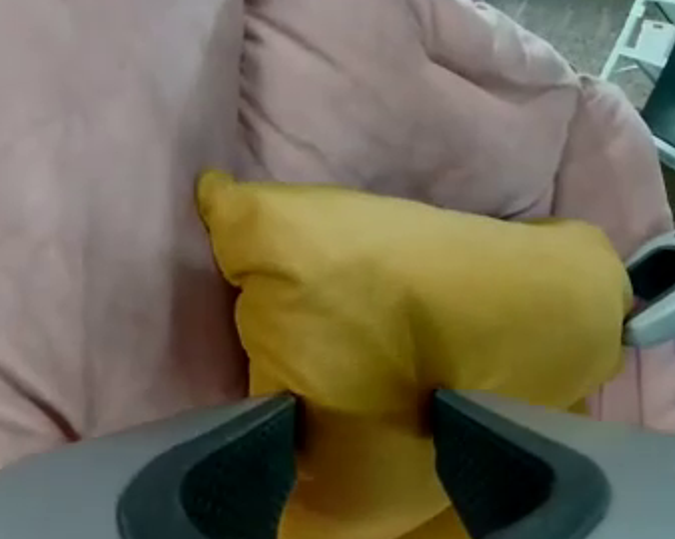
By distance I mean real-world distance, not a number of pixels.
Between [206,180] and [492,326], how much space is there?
14.5cm

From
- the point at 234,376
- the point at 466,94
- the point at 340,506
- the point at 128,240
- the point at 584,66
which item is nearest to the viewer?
the point at 128,240

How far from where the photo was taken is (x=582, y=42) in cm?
187.2

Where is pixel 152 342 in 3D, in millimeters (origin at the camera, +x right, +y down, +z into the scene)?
(-69, 28, 103)

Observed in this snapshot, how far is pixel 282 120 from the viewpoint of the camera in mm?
168

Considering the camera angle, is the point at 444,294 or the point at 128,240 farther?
the point at 444,294

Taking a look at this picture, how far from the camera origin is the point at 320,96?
0.163 metres

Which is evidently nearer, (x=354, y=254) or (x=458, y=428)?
(x=458, y=428)

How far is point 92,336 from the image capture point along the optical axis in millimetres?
81

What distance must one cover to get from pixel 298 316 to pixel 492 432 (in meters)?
0.078

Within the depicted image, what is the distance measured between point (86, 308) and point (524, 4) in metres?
4.793

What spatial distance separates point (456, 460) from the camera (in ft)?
0.314

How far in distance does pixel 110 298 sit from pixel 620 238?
0.442 m

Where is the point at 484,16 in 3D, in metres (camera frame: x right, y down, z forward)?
(0.110, -0.196, 0.171)

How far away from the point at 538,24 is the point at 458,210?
4116 mm

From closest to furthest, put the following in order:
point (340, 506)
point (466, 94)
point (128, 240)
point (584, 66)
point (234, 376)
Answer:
point (128, 240) → point (340, 506) → point (234, 376) → point (466, 94) → point (584, 66)

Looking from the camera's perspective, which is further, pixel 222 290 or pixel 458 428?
pixel 222 290

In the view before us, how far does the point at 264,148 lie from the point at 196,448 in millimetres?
158

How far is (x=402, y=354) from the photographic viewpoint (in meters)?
0.117

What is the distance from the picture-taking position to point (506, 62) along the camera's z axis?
0.186 metres

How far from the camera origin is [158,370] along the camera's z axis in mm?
107

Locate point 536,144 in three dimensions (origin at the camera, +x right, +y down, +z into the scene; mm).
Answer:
(189, -119, 237)

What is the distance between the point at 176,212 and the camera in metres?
0.109
